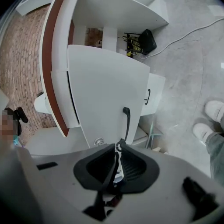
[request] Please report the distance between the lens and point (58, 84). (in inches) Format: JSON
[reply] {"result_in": 10}
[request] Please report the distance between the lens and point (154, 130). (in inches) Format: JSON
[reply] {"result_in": 22}
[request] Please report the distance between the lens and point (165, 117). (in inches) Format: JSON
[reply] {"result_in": 17}
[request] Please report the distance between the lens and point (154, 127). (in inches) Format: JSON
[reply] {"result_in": 22}
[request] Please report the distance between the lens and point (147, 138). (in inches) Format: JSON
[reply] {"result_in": 23}
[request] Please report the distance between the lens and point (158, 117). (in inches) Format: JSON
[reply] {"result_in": 20}
